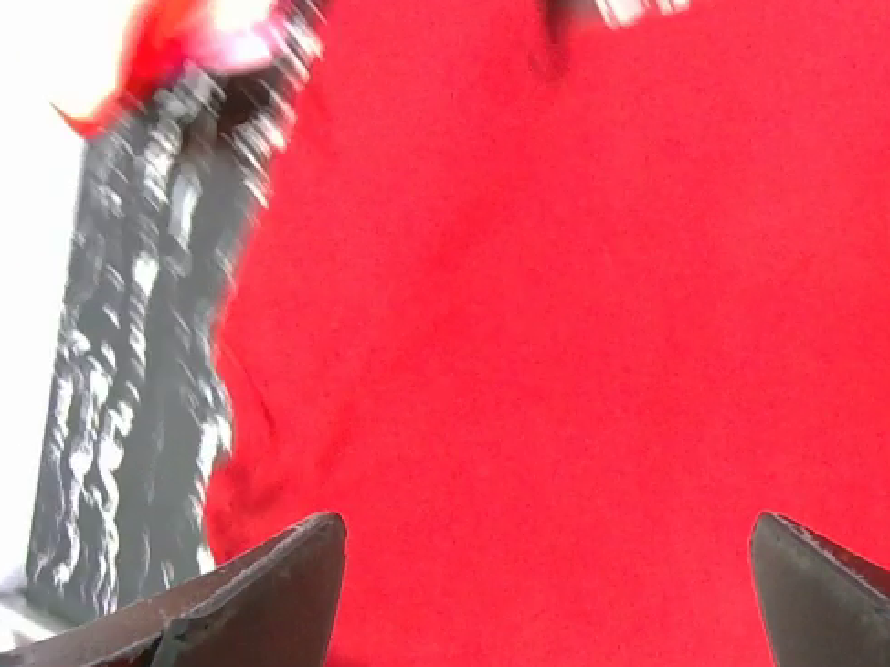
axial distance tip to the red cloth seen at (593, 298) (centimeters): 25.8
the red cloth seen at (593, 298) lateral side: right
